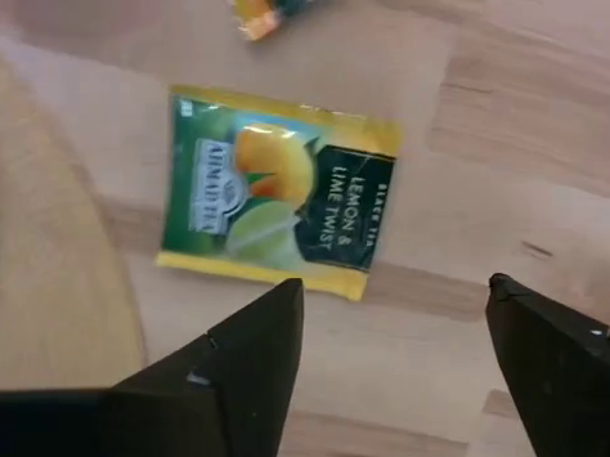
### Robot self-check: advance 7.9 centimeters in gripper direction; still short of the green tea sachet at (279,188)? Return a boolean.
false

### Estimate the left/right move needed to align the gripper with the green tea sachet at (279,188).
Something like 4.1 centimeters left.

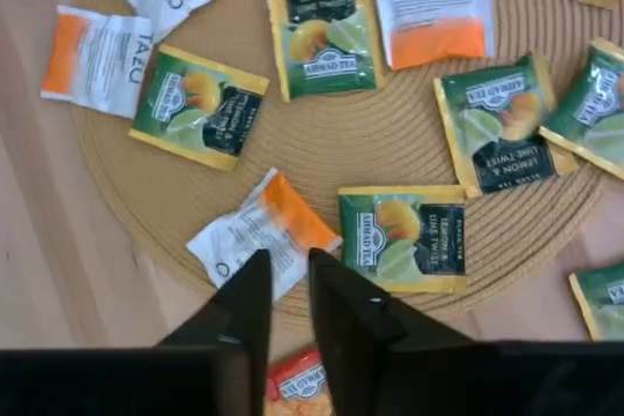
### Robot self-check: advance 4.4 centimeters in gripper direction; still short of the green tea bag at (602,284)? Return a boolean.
true

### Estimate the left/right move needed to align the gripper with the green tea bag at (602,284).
Something like 19.2 centimeters right.

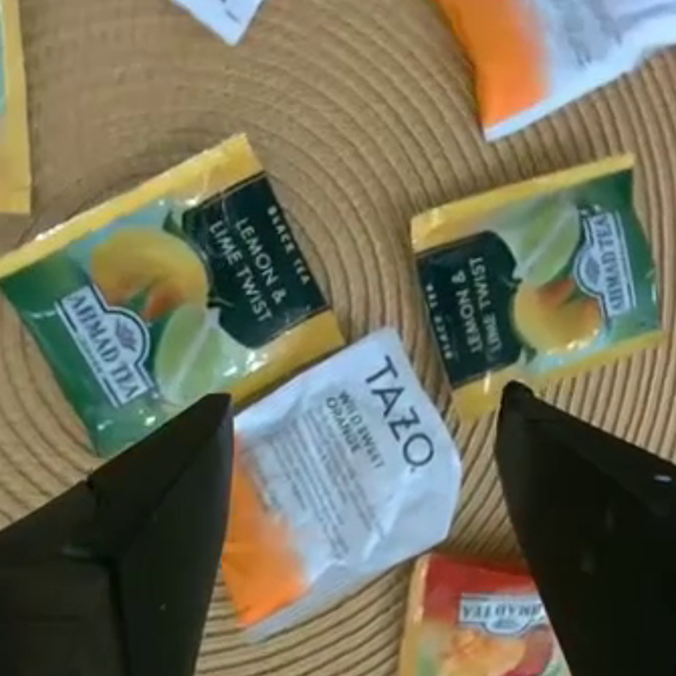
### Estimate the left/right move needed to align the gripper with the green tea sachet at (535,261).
Something like 5.6 centimeters right.

